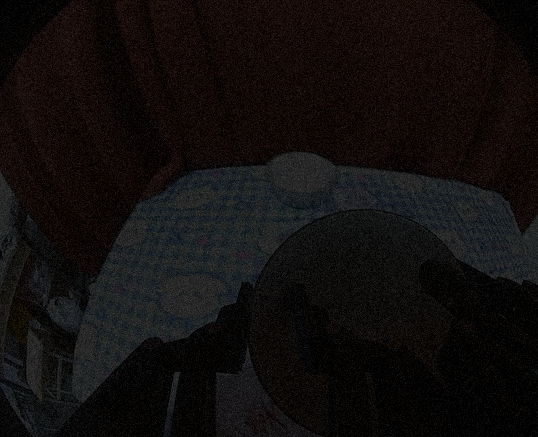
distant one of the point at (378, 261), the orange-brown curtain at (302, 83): The orange-brown curtain at (302, 83).
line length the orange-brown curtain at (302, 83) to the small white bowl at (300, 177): 18.8 cm.
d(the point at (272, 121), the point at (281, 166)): 10.6 cm.
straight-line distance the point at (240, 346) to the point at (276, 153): 44.3 cm.
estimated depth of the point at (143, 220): 39.7 cm.
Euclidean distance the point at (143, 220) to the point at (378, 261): 45.0 cm.
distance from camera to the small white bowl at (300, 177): 38.9 cm.
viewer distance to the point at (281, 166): 37.3 cm.
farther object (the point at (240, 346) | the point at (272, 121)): The point at (272, 121).
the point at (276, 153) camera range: 45.0 cm.
